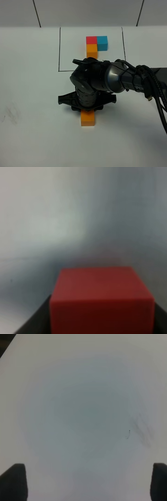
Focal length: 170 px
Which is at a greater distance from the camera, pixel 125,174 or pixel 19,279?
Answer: Pixel 19,279.
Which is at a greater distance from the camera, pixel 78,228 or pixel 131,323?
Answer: Pixel 78,228.
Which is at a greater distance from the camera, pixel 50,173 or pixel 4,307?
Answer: Pixel 4,307.
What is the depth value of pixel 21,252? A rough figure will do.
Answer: Looks like 13 centimeters.
